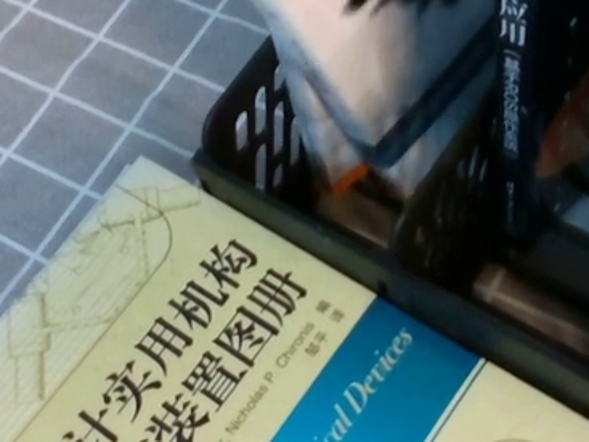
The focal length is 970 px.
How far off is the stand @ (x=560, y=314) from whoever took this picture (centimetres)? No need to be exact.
Looks like 40 cm.
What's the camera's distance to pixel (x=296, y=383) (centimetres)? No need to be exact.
34 cm or so.
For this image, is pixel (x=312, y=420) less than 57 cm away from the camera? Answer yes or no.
yes
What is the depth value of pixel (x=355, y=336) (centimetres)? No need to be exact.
That's 34 cm.
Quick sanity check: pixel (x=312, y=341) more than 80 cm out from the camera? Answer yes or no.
no
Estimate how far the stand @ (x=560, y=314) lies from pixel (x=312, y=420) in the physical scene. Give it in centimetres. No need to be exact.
Straight line: 13 cm.
